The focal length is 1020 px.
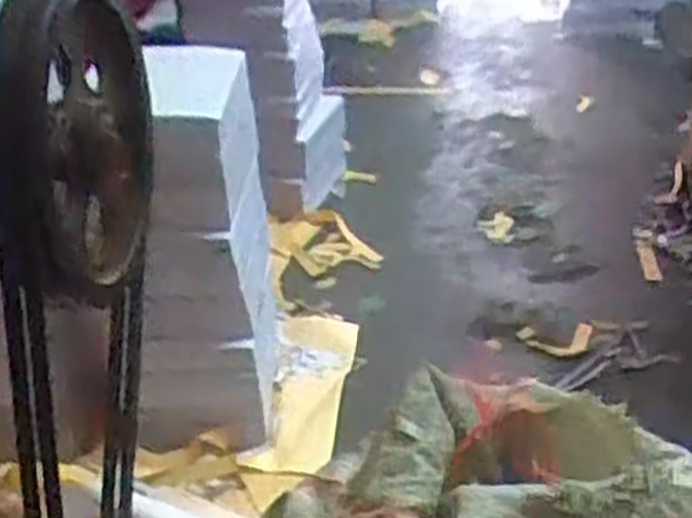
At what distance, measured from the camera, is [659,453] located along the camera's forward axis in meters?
1.000

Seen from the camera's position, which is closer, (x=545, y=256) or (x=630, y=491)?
(x=630, y=491)

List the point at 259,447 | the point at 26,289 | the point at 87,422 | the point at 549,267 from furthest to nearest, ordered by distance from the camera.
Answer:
the point at 549,267, the point at 259,447, the point at 87,422, the point at 26,289

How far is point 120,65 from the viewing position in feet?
4.198

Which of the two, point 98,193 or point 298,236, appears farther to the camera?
point 298,236

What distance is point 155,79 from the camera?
2127 millimetres

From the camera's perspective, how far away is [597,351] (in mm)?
2312

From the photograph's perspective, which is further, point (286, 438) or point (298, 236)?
point (298, 236)

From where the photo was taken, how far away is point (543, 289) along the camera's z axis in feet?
8.373

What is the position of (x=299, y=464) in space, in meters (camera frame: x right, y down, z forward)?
(-0.096, 0.432, 2.137)

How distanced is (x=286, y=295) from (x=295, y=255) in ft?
0.511

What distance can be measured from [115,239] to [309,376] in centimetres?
116.2

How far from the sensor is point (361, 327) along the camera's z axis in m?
2.533

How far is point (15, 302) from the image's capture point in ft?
3.335

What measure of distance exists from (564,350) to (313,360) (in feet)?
1.950

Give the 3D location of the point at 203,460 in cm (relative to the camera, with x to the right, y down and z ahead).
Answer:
(-27.7, 39.4, 200.0)

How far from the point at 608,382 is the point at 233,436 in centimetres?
86.7

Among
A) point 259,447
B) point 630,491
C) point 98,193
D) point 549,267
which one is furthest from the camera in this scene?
point 549,267

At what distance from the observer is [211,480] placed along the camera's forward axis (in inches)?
78.59

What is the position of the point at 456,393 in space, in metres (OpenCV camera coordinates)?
(0.105, 0.127, 0.957)

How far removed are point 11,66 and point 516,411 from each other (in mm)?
549

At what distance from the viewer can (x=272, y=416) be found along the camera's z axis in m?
2.144

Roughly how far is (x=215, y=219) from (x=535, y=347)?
90.3cm
